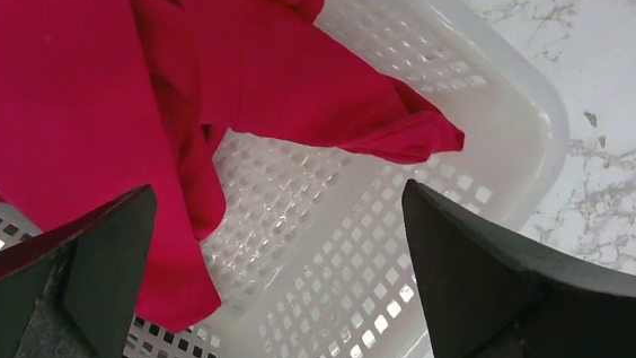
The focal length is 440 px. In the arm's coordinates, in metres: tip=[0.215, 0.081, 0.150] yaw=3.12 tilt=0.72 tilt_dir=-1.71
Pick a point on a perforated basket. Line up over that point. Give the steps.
Perforated basket: pixel (318, 328)
Going straight down, the gripper lands at: (256, 135)
Offset right in the picture ≈ 0.031 m
Offset up in the picture ≈ -0.105 m
Picture right, in the arm's axes = (cos(yaw), sin(yaw)) = (cos(3.12), sin(3.12)) = (-1.000, 0.022)
Picture up, in the arm's axes = (-sin(yaw), cos(yaw)) = (-0.022, -1.000)
Move = offset right × picture right + offset up × picture up = 0.031 × (-1.000, 0.022) + (-0.105) × (-0.022, -1.000) = (-0.029, 0.106) m
Goal = tip + move = (0.215, 0.081) + (-0.029, 0.106) = (0.186, 0.187) m
Distance to move = √((-0.029)² + 0.106²) = 0.110 m
Lined up before the move (within 0.02 m)? 0.110 ≥ 0.02, so no
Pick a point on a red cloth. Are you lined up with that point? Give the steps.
Red cloth: pixel (90, 54)
Going straight down, the gripper lands at: (256, 135)
Offset right in the picture ≈ -0.074 m
Offset up in the picture ≈ 0.048 m
Picture right, in the arm's axes = (cos(yaw), sin(yaw)) = (cos(3.12), sin(3.12)) = (-1.000, 0.022)
Picture up, in the arm's axes = (-sin(yaw), cos(yaw)) = (-0.022, -1.000)
Move = offset right × picture right + offset up × picture up = -0.074 × (-1.000, 0.022) + 0.048 × (-0.022, -1.000) = (0.073, -0.050) m
Goal = tip + move = (0.215, 0.081) + (0.073, -0.050) = (0.288, 0.031) m
Distance to move = √(0.073² + (-0.050)²) = 0.088 m
Lined up (within 0.02 m)? 0.088 ≥ 0.02, so no
